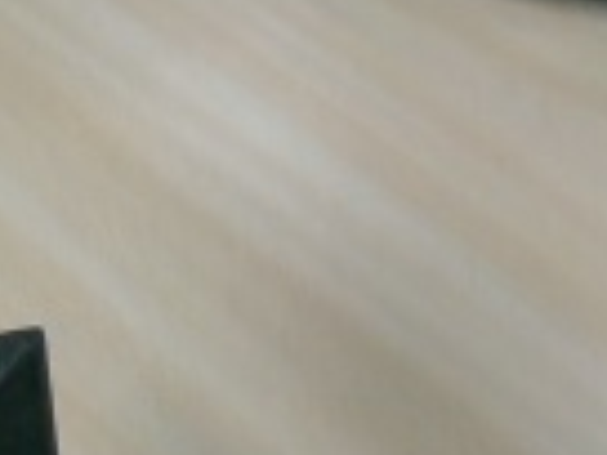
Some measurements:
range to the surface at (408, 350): 14.9 cm
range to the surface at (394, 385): 14.6 cm
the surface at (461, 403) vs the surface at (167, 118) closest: the surface at (461, 403)
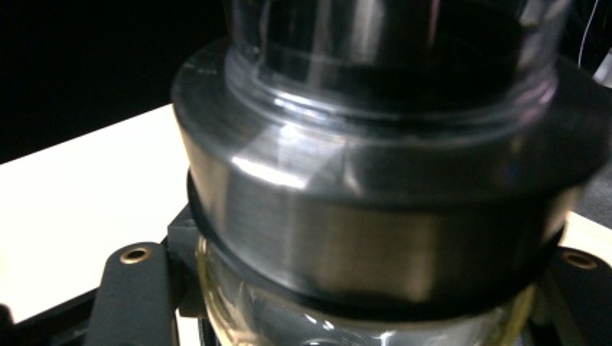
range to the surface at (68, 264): 26.6 cm
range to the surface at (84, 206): 31.5 cm
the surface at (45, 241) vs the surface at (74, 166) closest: the surface at (45, 241)
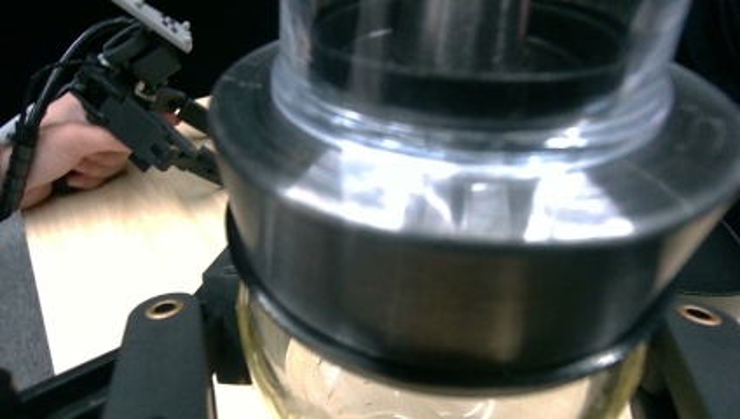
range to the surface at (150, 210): 30.4 cm
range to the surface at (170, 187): 32.7 cm
